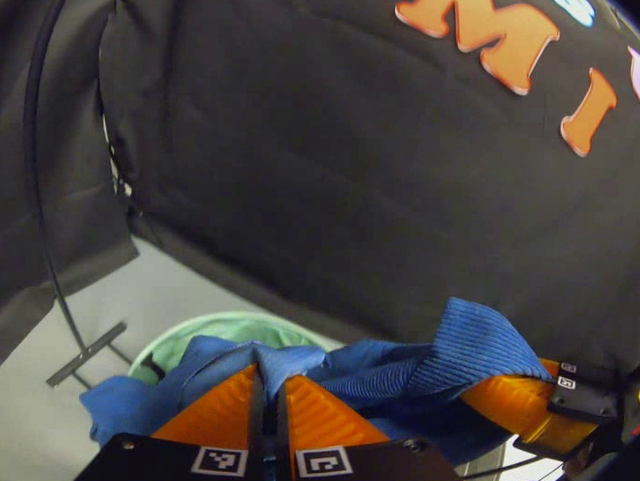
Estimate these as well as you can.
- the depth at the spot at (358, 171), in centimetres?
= 64.8
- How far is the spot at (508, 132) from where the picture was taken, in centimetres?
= 50.8
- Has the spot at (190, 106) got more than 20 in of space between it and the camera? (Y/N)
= Y
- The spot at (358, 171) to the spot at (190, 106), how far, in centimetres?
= 43.8
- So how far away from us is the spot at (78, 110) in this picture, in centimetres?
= 50.6
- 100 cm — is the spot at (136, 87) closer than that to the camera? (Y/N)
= Y
